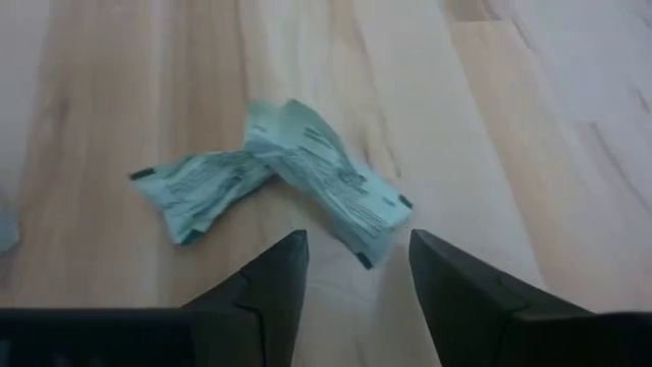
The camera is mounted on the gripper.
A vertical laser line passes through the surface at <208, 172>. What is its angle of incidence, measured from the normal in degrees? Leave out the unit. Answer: 28
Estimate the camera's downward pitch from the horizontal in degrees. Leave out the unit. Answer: 67
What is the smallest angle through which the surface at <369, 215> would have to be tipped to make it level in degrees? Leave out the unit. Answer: 15
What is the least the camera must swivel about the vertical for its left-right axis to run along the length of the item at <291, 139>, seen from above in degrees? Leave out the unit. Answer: 39
